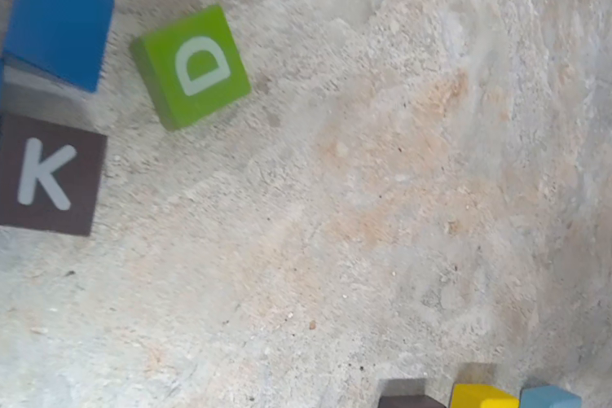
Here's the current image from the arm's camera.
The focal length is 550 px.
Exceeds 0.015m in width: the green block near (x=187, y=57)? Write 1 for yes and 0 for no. 1
